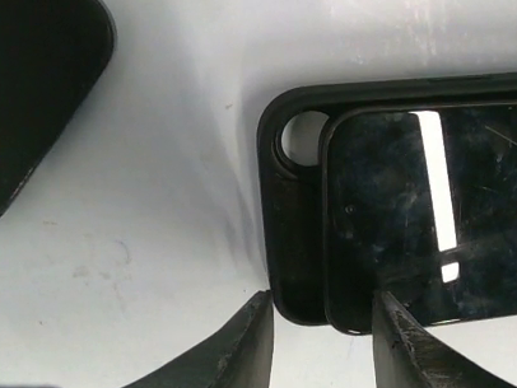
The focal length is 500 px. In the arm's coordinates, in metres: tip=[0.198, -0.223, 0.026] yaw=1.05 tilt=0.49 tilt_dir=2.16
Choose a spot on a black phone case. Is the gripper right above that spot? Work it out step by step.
Black phone case: pixel (296, 232)
Going straight down, the gripper lands at: (321, 295)
Gap right in the picture ~ -0.006 m
Gap up in the picture ~ 0.016 m
Picture right, in the arm's axes = (cos(yaw), sin(yaw)) = (cos(1.05), sin(1.05)) = (0.498, 0.867)
Picture up, in the arm's axes = (-sin(yaw), cos(yaw)) = (-0.867, 0.498)
Move = gap right * picture right + gap up * picture up = -0.006 * (0.498, 0.867) + 0.016 * (-0.867, 0.498) = (-0.017, 0.003) m
New position = tip + move = (0.198, -0.223) + (-0.017, 0.003) = (0.181, -0.220) m
Distance to move = sqrt((-0.017)**2 + 0.003**2) = 0.017 m
Lined up (within 0.02 m)? 0.017 < 0.02, so yes
